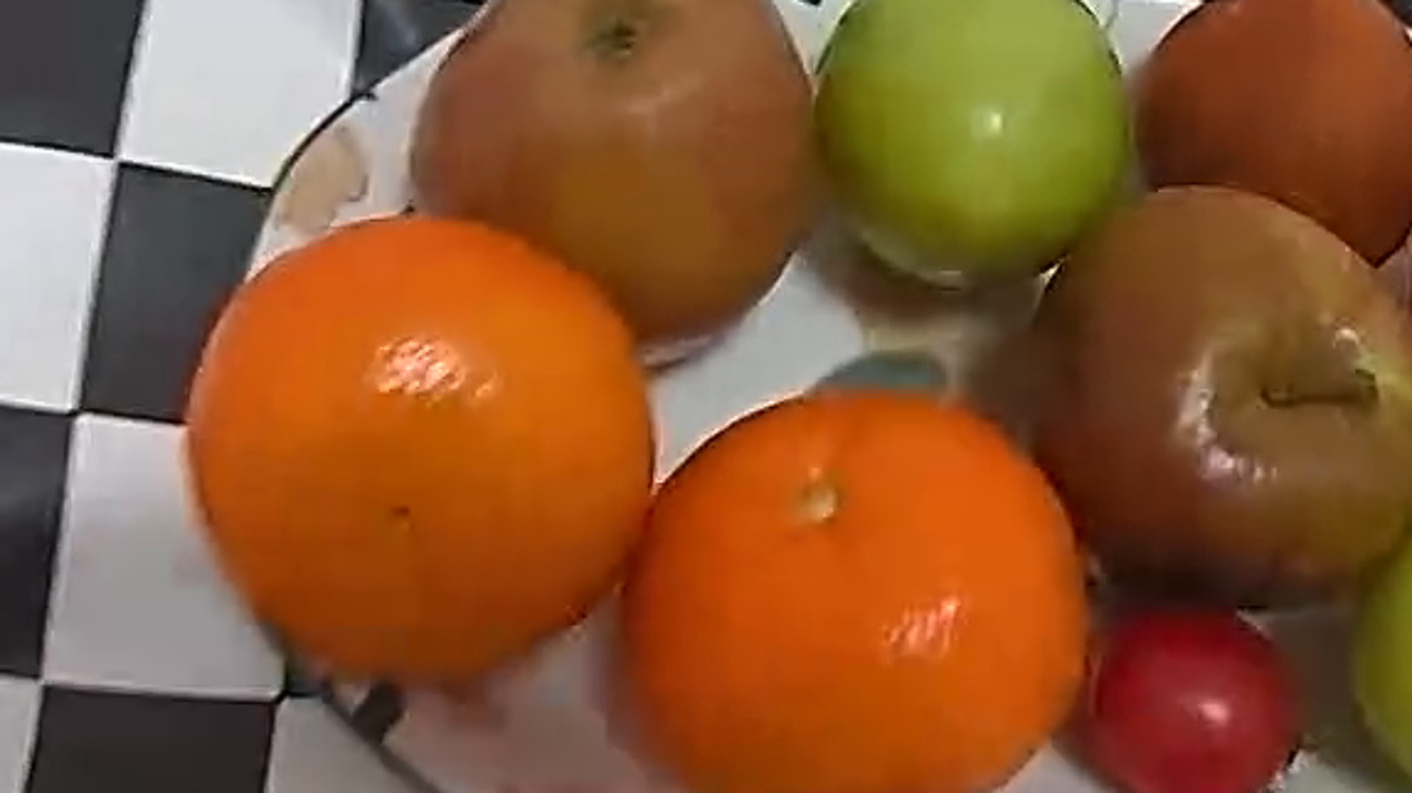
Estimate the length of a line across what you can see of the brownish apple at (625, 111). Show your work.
Physical size ≈ 5.9 cm
Opposite edges: (476, 18), (808, 226)
Size in pixels = √((808 − 476)² + (226 − 18)²) = 392 px
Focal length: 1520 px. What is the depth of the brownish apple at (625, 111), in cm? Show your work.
Distance from the camera = focal length × physical size / size in pixels = 1520 × 5.9 / 392 = 22.9 cm
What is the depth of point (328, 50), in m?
0.255
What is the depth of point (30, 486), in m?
0.224
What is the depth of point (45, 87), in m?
0.238
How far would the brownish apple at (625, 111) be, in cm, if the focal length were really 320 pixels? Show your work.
Distance from the camera = focal length × physical size / size in pixels = 320 × 5.9 / 392 = 4.8 cm
